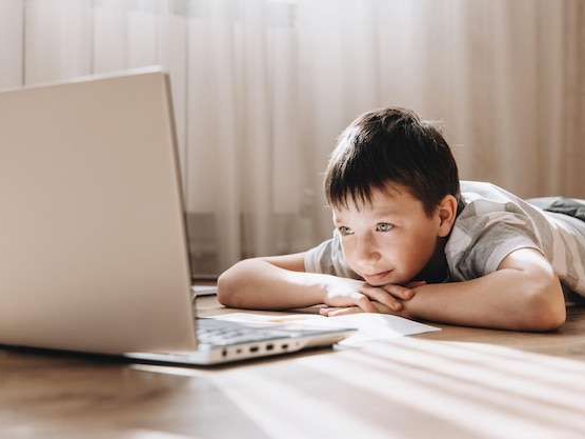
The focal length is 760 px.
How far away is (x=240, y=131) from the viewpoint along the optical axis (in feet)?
7.28

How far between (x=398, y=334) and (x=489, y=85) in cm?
171

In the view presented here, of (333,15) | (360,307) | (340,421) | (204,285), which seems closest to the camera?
(340,421)

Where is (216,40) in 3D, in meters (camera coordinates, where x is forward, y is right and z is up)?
(2.18, -0.22, 0.51)

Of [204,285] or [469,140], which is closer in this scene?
[204,285]

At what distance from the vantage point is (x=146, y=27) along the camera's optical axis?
2.11 m

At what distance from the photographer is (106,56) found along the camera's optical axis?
2046 millimetres

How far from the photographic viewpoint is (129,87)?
0.61m

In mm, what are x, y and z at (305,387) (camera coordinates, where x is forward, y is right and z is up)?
(662, 11, -146)

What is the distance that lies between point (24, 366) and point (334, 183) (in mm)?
557

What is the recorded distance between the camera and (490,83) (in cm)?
249

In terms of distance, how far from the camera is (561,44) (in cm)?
254

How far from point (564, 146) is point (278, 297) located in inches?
63.2

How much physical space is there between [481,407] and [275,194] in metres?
1.70

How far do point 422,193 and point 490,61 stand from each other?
149 centimetres

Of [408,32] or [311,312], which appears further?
[408,32]

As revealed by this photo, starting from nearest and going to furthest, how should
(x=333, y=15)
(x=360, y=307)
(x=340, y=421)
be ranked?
(x=340, y=421)
(x=360, y=307)
(x=333, y=15)

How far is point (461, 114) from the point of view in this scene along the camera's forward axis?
2.44 meters

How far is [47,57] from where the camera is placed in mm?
1990

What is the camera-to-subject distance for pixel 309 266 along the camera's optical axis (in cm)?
147

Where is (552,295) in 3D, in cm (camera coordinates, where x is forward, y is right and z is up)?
(102, 35, -10)

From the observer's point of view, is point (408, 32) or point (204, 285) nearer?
point (204, 285)

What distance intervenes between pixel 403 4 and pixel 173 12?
74cm
